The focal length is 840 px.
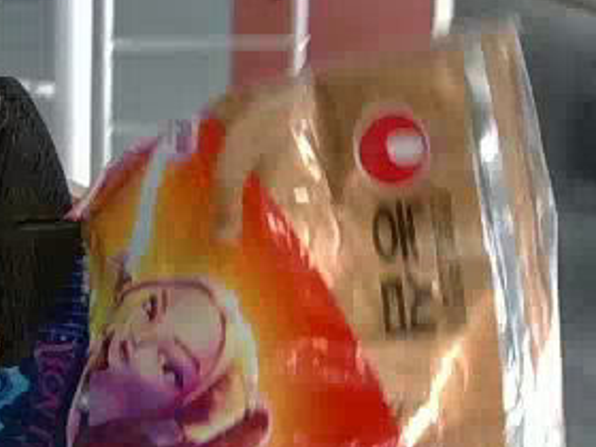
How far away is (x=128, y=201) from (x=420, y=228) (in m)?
0.058

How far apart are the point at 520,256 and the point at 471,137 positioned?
0.083ft

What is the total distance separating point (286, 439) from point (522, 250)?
0.058 meters

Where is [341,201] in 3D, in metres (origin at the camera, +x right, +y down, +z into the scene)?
(0.009, -0.004, 0.160)

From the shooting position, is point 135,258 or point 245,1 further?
point 245,1

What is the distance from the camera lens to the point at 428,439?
0.474ft

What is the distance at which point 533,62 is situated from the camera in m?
2.921

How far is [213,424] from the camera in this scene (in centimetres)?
14.9

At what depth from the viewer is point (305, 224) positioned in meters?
0.156

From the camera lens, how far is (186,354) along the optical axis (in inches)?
5.99

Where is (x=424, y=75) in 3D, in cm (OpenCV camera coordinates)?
(2.5, -2.9, 16.0)

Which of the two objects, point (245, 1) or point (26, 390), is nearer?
point (26, 390)

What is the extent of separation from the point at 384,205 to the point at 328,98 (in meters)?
0.024

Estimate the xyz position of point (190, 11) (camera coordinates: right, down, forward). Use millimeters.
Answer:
(-205, -410, 1629)

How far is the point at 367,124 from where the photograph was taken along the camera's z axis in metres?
0.162

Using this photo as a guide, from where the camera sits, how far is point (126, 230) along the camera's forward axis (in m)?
0.166

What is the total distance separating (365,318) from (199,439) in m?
0.037

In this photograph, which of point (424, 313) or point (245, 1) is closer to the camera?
point (424, 313)

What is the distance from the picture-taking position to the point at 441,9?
2.377 m

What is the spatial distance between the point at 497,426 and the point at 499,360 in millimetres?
13

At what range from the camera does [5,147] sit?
15.5 centimetres
